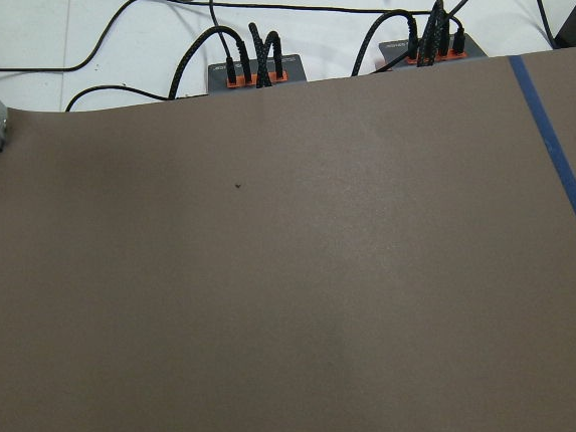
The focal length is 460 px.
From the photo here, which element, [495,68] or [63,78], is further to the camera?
[63,78]

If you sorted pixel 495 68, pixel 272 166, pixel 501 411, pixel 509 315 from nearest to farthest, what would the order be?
pixel 501 411 → pixel 509 315 → pixel 272 166 → pixel 495 68

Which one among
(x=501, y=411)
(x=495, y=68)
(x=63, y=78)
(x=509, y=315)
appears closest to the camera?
(x=501, y=411)

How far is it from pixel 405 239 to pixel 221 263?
0.379 feet

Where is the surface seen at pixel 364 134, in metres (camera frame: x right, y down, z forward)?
(0.053, -0.057, 0.326)

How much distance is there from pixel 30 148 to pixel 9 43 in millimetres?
275

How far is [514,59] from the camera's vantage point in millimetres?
352

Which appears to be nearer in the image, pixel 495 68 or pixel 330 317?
pixel 330 317

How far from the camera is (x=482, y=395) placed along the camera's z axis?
0.828ft

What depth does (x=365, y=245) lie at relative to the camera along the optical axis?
290 mm

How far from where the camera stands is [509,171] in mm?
312

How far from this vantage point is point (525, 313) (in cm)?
27.1

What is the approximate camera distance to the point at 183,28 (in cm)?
51.6

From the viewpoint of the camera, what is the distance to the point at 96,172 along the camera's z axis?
31.6 centimetres

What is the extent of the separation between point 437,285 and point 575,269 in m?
0.084

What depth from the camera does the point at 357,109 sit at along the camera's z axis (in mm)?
335

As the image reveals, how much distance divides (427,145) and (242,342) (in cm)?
18.0

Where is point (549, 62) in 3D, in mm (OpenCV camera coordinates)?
(196, -115, 350)

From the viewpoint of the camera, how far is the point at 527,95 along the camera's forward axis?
1.106 ft

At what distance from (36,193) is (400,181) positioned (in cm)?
24.3

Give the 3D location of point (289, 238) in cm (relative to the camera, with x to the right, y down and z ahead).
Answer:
(0.1, 1.4, 29.3)

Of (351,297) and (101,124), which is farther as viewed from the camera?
(101,124)

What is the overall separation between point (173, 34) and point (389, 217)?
35.2 cm
